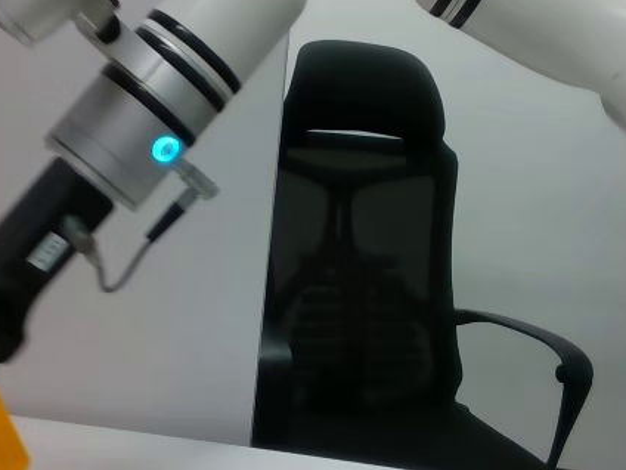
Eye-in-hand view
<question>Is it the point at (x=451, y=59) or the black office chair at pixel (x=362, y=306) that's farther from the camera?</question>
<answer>The point at (x=451, y=59).</answer>
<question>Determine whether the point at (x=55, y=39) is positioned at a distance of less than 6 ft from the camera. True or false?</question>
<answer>True.</answer>
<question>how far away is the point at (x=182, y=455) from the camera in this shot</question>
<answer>2.6 ft.</answer>
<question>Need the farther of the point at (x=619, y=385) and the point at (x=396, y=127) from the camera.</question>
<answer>The point at (x=619, y=385).</answer>
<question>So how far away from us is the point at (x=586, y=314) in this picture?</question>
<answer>8.7 ft.</answer>
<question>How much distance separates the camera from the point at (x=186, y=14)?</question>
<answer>1.8 ft.</answer>
